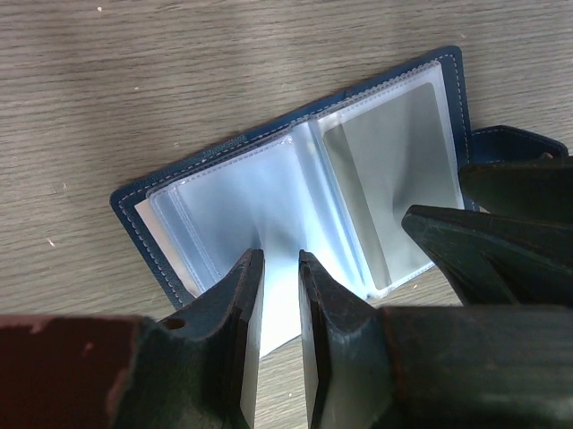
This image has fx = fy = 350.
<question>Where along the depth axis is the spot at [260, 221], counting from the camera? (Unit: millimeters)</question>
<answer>147 millimetres</answer>
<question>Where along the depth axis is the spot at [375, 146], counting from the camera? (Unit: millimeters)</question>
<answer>152 millimetres</answer>
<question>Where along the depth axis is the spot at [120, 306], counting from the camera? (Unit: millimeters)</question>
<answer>149 millimetres</answer>
